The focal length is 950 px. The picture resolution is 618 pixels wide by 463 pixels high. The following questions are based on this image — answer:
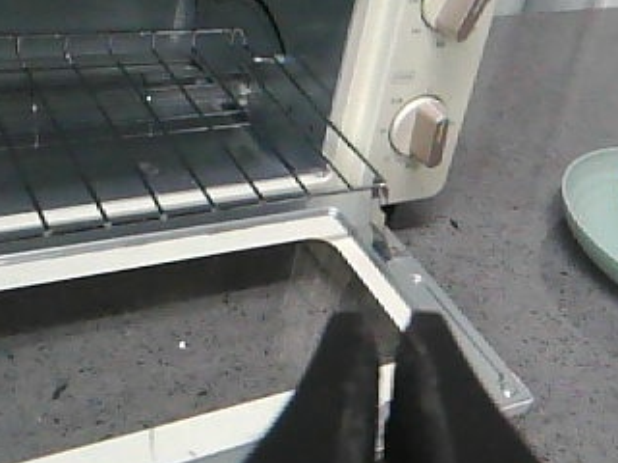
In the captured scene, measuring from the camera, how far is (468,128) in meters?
0.685

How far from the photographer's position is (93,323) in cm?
44.8

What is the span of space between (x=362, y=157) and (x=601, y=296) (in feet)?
0.542

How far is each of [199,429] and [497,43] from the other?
0.573m

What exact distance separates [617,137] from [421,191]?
26.9 cm

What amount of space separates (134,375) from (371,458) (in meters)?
0.350

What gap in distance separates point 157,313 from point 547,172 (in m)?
0.311

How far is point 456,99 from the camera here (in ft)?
1.594

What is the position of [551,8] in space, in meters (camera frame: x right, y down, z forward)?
(0.258, -0.236, 0.980)

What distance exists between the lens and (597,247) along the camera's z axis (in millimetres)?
536

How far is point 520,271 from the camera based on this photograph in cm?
54.4

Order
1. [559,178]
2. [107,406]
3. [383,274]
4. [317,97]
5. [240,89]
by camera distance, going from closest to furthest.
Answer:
[107,406]
[383,274]
[317,97]
[240,89]
[559,178]

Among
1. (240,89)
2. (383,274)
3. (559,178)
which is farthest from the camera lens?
(559,178)

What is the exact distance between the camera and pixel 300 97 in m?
0.540

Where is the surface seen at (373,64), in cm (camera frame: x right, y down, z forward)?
(3.2, -8.2, 46.3)

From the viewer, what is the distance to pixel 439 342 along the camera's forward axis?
104 mm

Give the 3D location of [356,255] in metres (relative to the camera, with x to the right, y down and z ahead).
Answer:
(0.023, 0.012, 0.474)

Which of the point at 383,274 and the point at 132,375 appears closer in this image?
the point at 132,375

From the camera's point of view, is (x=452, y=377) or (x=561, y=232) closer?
(x=452, y=377)

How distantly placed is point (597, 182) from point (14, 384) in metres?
0.386

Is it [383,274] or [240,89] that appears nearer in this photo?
[383,274]

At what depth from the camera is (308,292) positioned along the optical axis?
492 mm

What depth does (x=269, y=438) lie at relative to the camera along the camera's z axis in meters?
0.086
